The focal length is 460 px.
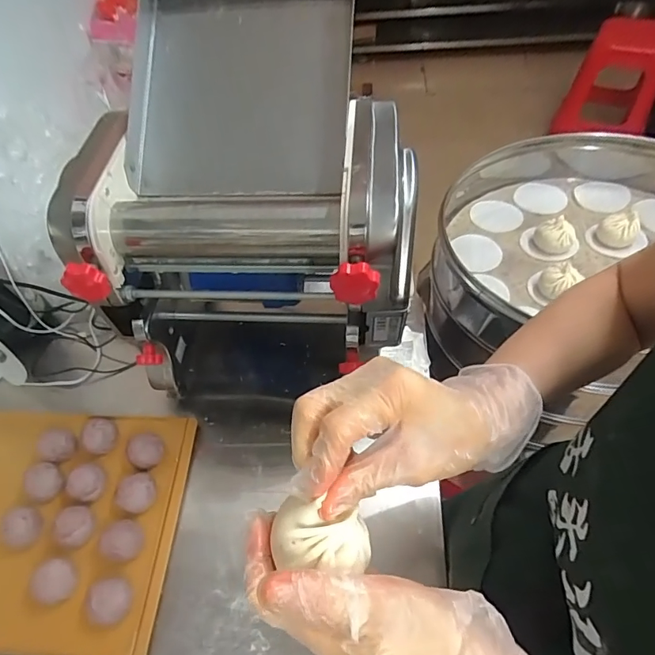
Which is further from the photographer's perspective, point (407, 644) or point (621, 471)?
point (621, 471)

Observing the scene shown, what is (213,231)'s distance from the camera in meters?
0.49

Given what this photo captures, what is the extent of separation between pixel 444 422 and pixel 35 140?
958mm

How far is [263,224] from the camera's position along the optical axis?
1.603ft

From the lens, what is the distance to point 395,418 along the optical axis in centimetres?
24.5

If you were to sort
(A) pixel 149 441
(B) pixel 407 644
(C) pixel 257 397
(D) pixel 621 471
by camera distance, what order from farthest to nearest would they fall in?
(C) pixel 257 397, (A) pixel 149 441, (D) pixel 621 471, (B) pixel 407 644

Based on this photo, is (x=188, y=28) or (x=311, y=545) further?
(x=188, y=28)

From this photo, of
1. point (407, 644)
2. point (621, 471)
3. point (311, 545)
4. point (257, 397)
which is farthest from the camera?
point (257, 397)

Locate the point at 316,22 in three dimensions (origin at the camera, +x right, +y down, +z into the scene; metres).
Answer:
(-0.018, -0.378, 0.635)

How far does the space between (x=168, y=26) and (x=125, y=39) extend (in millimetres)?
774

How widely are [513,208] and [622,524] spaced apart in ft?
2.68

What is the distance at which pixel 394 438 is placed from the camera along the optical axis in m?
0.25

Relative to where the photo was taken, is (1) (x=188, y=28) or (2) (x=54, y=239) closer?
(2) (x=54, y=239)

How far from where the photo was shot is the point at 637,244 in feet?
2.87

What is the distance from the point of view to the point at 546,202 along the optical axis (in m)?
0.98

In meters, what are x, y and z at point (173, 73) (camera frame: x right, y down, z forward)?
(-0.202, -0.319, 0.623)

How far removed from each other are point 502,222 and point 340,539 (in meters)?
0.84

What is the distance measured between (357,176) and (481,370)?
23.2cm

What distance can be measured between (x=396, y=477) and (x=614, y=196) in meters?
0.94

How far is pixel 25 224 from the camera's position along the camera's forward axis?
2.448 feet

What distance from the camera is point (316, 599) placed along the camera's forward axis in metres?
0.20

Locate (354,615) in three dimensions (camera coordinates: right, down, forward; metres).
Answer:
(0.012, 0.134, 0.199)

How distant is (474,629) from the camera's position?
0.21m
